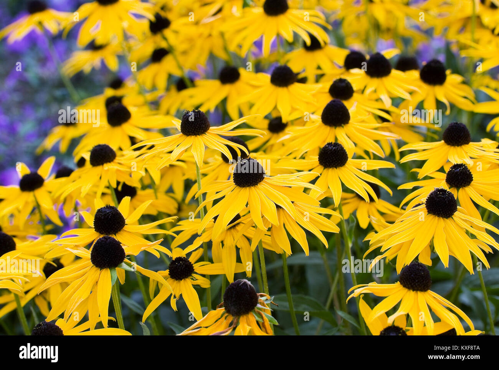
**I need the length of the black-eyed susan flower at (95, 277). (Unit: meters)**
0.066 m

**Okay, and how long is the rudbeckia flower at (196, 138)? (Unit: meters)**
0.070 m

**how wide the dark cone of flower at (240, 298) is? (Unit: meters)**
0.017 m

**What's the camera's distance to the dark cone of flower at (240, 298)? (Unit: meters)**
0.342 m

